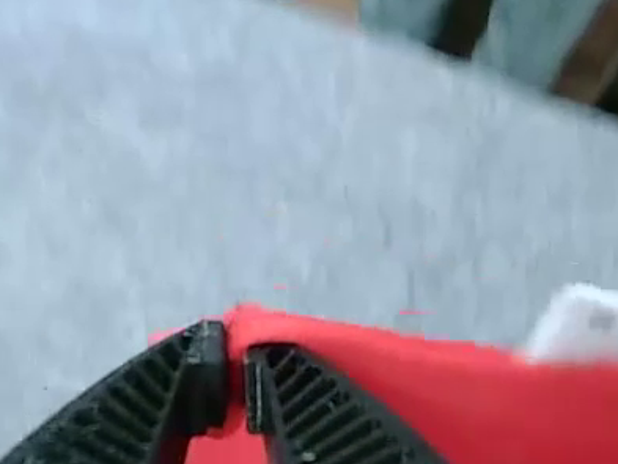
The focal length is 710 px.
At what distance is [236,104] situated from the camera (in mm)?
348

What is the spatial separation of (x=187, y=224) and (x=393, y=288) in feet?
0.31

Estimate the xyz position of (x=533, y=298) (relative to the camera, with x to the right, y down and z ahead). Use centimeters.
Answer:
(9.4, 2.8, 31.0)

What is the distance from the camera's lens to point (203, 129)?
1.112 ft

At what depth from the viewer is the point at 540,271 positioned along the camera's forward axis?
31.6 centimetres

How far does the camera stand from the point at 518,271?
31.5 centimetres

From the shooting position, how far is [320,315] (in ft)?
0.98

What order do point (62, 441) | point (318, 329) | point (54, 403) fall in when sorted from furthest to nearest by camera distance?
1. point (54, 403)
2. point (318, 329)
3. point (62, 441)

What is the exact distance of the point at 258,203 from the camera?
32.2 centimetres

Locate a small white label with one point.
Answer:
[581, 323]

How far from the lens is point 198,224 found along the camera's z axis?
314mm

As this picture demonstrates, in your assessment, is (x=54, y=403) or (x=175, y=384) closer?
(x=175, y=384)

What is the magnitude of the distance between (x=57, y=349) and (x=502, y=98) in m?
0.24

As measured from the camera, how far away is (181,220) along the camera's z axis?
0.31 meters

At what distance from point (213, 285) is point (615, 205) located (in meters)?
0.19

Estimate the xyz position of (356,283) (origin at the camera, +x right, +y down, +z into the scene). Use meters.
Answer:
(0.020, 0.022, 0.305)

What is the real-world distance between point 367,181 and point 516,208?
0.07 metres

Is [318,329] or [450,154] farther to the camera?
[450,154]
